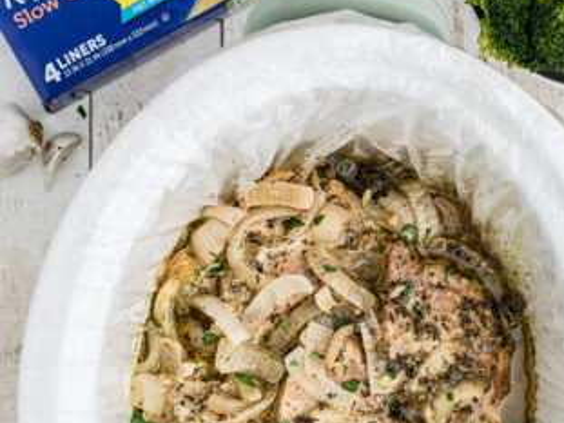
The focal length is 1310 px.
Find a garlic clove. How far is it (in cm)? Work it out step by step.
Position in the image: (58, 153)
Endpoints: (46, 189), (69, 133)
Span in the image = sqrt((69 - 46)^2 + (189 - 133)^2) = 61 px
Real span: about 3.1 cm
Distance = focal length * real span / span in the image = 1310 * 3.1 / 61 = 66.6 cm
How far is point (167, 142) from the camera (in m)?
0.579
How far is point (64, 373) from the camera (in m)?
0.572
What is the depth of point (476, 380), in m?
0.645
